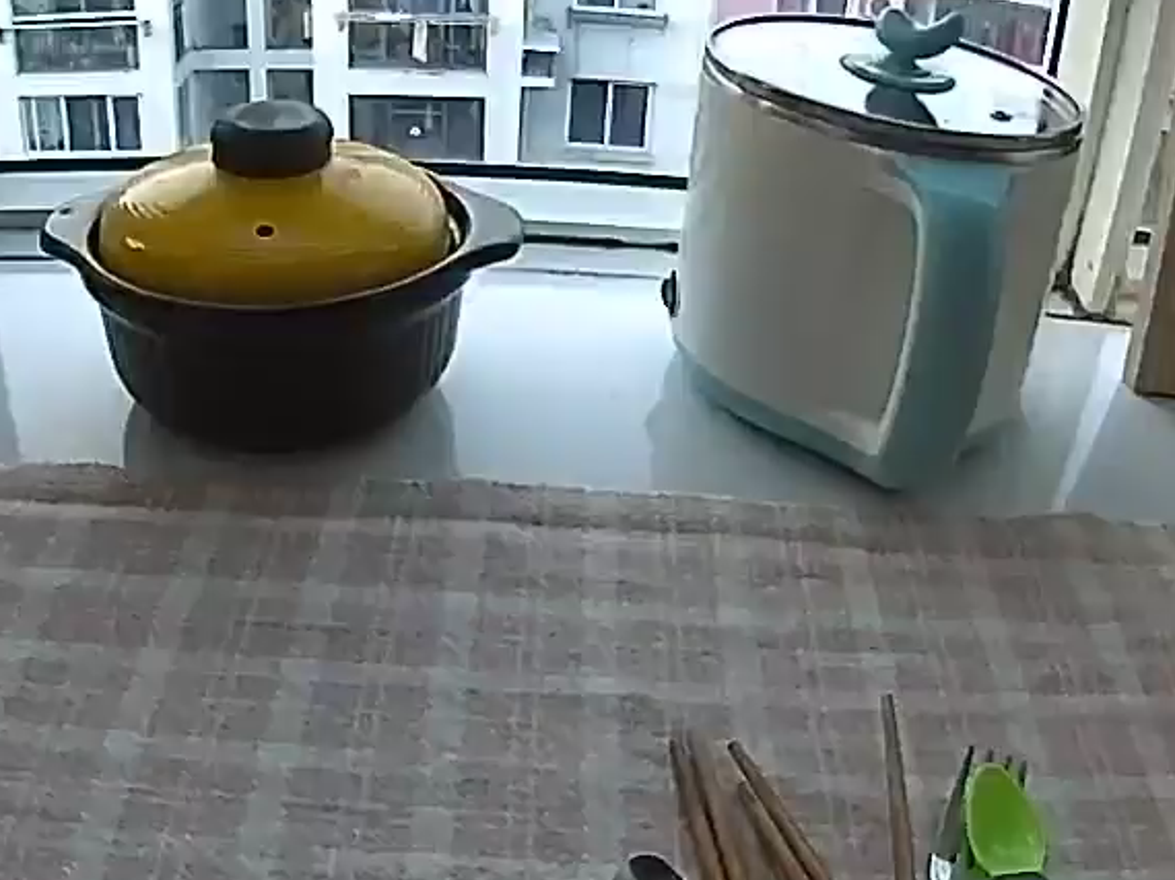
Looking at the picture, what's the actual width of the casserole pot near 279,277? 15.9 centimeters
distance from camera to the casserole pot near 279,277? 47.1 centimeters
